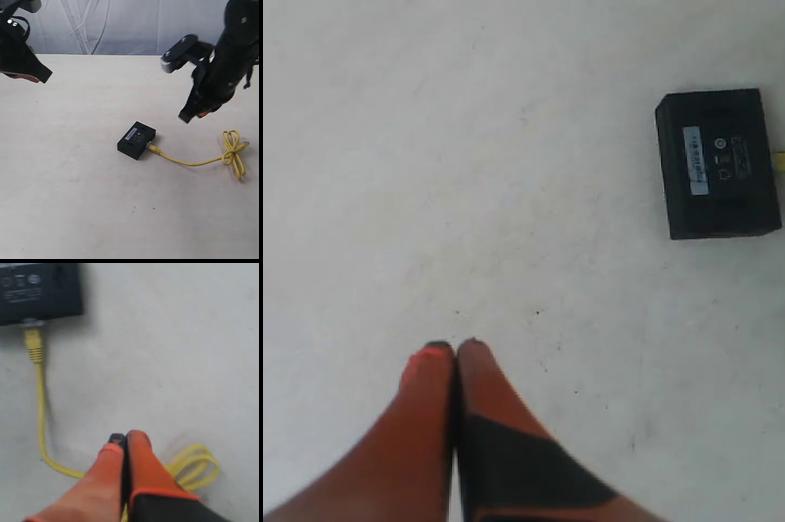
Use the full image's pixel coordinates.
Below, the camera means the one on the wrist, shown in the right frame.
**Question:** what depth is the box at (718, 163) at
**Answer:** The depth is 29.9 centimetres.

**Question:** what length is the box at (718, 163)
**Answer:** 8.3 centimetres end to end.

